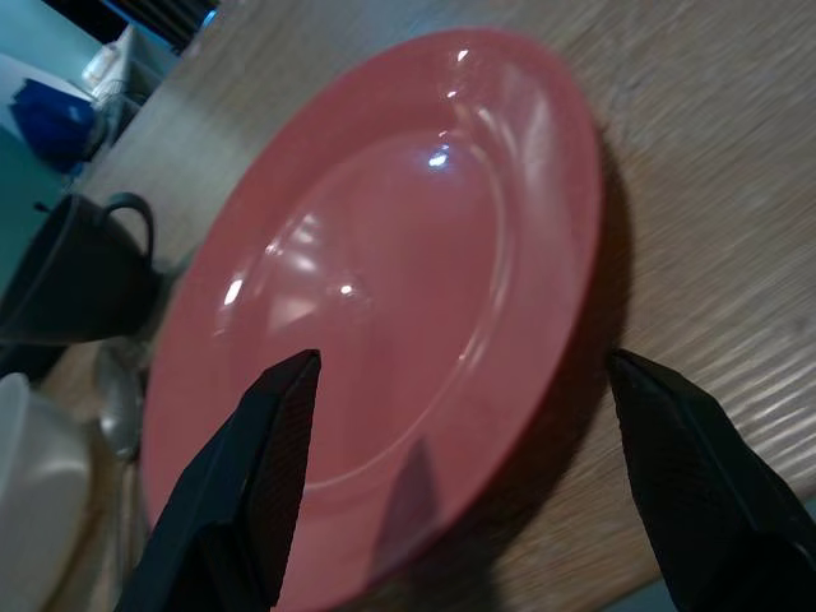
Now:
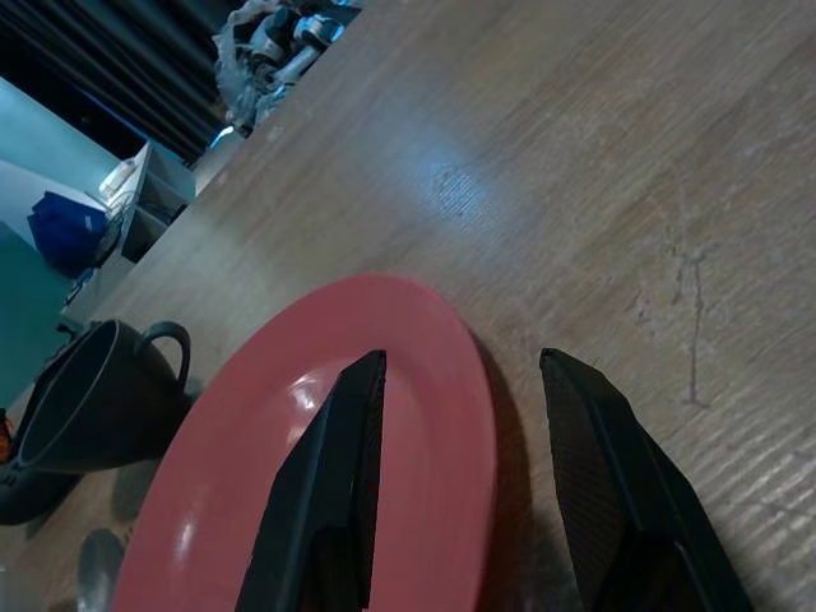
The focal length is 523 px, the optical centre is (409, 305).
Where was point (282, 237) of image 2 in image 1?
[249, 104]
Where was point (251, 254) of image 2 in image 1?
[220, 124]
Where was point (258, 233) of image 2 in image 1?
[226, 103]
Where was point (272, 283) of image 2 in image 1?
[237, 151]
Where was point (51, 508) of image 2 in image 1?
[42, 375]
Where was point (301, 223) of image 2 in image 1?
[267, 88]
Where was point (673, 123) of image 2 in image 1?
out of view
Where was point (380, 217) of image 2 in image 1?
[342, 72]
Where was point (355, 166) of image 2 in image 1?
[322, 21]
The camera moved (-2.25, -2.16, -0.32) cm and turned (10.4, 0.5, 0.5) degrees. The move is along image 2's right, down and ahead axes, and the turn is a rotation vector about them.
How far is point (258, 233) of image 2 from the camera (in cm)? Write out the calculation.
In image 1: (226, 103)
Lens distortion: small
Corrected for the turn = (226, 103) rotated by (-10.4, -0.5, -0.5) degrees = (229, 207)
Shift in x = 229 − 258 = -29 px
Pixels from centre = 229 − 409 = -180 px
Depth = (focal length × move right − pixels from centre × move ahead) / shift = (523 × (-2.25) − (-180) × (-0.32)) / (-29) = (-1176.75 − 57.6) / (-29) = -1234.35 / (-29) = 42.6 cm
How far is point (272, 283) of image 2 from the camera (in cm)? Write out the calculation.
In image 1: (237, 151)
Lens distortion: small
Corrected for the turn = (237, 151) rotated by (-10.4, -0.5, -0.5) degrees = (237, 251)
Shift in x = 237 − 272 = -35 px
Pixels from centre = 237 − 409 = -172 px
Depth = (focal length × move right − pixels from centre × move ahead) / shift = (523 × (-2.25) − (-172) × (-0.32)) / (-35) = (-1176.75 − 55.04) / (-35) = -1231.79 / (-35) = 35.2 cm
